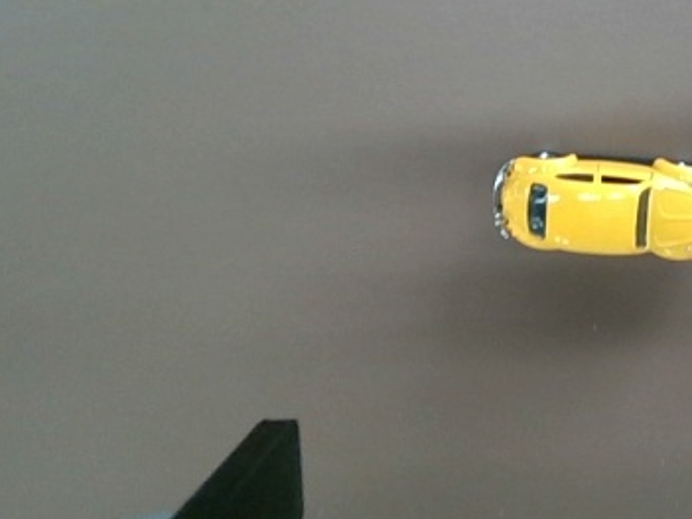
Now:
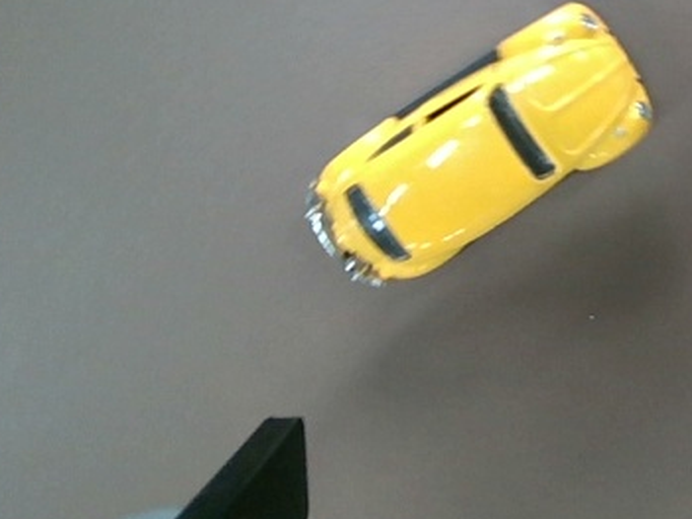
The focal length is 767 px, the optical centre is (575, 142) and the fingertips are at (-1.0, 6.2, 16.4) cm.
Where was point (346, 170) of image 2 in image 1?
[537, 170]
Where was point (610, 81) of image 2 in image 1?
out of view
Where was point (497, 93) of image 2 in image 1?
[646, 191]
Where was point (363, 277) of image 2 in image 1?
[500, 226]
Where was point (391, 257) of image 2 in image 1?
[530, 230]
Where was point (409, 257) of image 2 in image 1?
[541, 237]
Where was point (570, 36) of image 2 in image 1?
out of view
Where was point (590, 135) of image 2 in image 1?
[673, 241]
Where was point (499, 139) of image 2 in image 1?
[634, 215]
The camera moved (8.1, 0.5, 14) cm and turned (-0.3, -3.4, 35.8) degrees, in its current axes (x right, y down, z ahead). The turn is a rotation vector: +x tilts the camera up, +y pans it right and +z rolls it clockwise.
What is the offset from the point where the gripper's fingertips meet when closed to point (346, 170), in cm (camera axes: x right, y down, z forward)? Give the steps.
In image 1: (537, 170)
Lens distortion: small
With the camera's turn undone = (537, 170) rotated by (0.3, 3.4, -35.8) degrees = (602, 169)
Shift in x = 602 - 346 = 256 px
Pixels from centre = 602 - 575 = 27 px
Depth = (focal length * move right - pixels from centre * move ahead) / shift = (767 * 8.1 - 27 * 14) / 256 = (6212.7 - 378) / 256 = 5834.7 / 256 = 22.8 cm
Right of the camera = (x - centre x) * depth / focal length = (346 - 575) * 22.8 / 767 = -6.8 cm
Down from the camera = (y - centre y) * depth / focal length = (170 - 142) * 22.8 / 767 = 0.8 cm
Offset = (right, down, depth) - fingertips = (-6.8, 0.8, 22.8) - (-1.0, 6.2, 16.4) = (-5.8, -5.4, 6.4) cm
Between the fingers? no
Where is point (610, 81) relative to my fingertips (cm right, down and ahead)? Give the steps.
In image 1: out of view, so can't triangulate
Depth by eye ~ 22.1 cm
Right of the camera = (x - centre x) * depth / focal length = (610 - 575) * 22.1 / 767 = 1.0 cm
Down from the camera = (y - centre y) * depth / focal length = (81 - 142) * 22.1 / 767 = -1.8 cm
Offset = (right, down, depth) - fingertips = (1.0, -1.8, 22.1) - (-1.0, 6.2, 16.4) = (2.0, -8.0, 5.7) cm
Between the fingers? no
